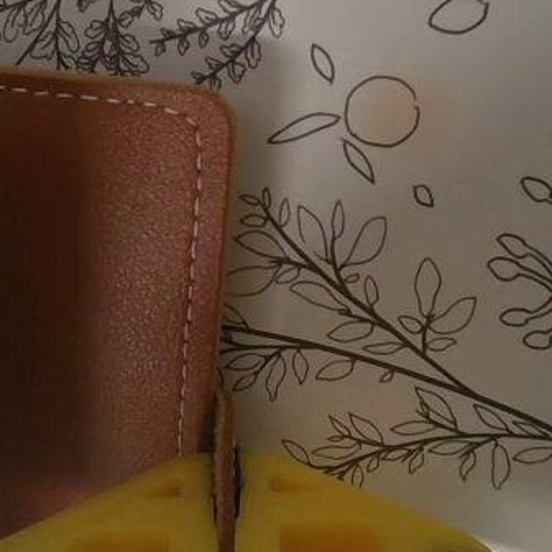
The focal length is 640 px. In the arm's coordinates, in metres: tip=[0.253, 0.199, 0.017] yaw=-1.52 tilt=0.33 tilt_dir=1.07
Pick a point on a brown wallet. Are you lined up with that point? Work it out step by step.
Brown wallet: at (97, 178)
Spot straight below the gripper: (236, 457)
Error right in the picture ≈ -0.017 m
Error up in the picture ≈ 0.045 m
Picture right, in the arm's axes = (cos(yaw), sin(yaw)) = (cos(-1.52), sin(-1.52)) = (0.051, -0.999)
Picture up, in the arm's axes = (-sin(yaw), cos(yaw)) = (0.999, 0.051)
Move = error right × picture right + error up × picture up = -0.017 × (0.051, -0.999) + 0.045 × (0.999, 0.051) = (0.044, 0.019) m
New position = tip + move = (0.253, 0.199) + (0.044, 0.019) = (0.297, 0.218) m
Length of the move = √(0.044² + 0.019²) = 0.048 m
Lined up (within 0.02 m)? 0.048 ≥ 0.02, so no
